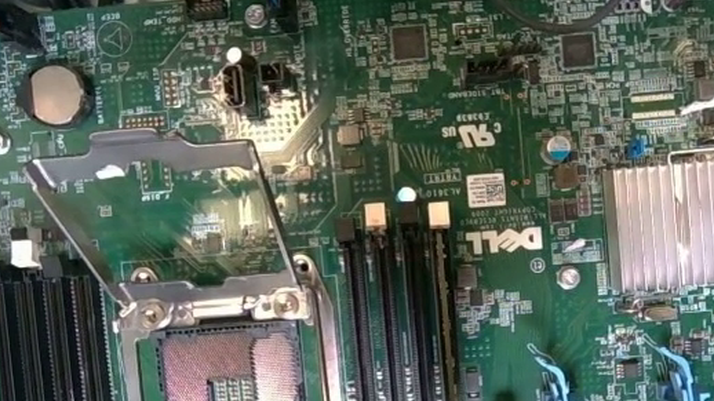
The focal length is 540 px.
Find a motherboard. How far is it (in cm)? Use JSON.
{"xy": [309, 236], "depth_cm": 19.3}
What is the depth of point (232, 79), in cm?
17.8
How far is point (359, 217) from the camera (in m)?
0.192
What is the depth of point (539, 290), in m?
0.192
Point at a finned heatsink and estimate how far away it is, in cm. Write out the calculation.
Location: (676, 215)
Edge pixels: (672, 162), (682, 287)
Size in the image = sqrt((682 - 672)^2 + (287 - 162)^2) = 125 px
Actual size: about 4.2 cm
Depth = focal length * actual size / size in the image = 540 * 4.2 / 125 = 18.1 cm
